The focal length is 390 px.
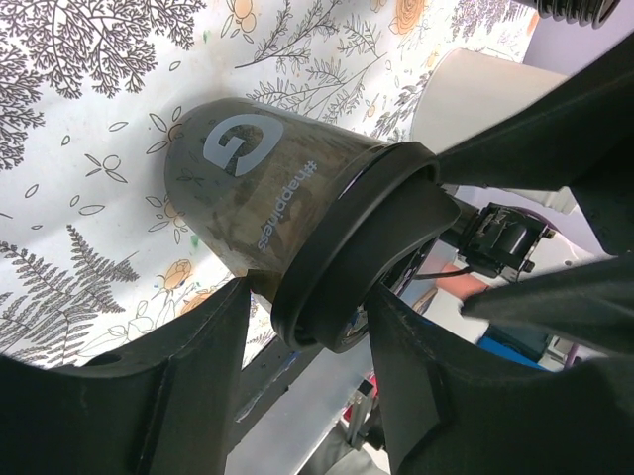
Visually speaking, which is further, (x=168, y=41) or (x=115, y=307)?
(x=115, y=307)

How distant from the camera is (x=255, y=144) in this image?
0.475 feet

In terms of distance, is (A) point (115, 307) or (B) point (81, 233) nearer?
(B) point (81, 233)

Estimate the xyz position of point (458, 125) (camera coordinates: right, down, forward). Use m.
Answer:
(0.132, -0.103, 0.342)

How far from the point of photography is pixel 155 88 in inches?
5.99

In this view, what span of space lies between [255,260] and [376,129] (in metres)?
0.217

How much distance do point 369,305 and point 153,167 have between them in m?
0.111

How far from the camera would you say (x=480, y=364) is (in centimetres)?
7.0

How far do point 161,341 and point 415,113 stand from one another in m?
0.334

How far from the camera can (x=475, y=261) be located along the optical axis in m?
0.490

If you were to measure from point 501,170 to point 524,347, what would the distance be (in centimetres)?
269.0

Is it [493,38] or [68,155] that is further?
[493,38]

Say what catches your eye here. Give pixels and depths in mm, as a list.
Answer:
- lid [346,248]: 117 mm
- cup [248,189]: 139 mm

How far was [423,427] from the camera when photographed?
71mm

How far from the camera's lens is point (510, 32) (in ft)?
1.511

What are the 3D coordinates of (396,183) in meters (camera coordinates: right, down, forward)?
(0.027, -0.018, 0.120)

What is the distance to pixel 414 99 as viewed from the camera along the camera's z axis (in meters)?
0.344

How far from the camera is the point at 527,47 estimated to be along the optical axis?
0.552m
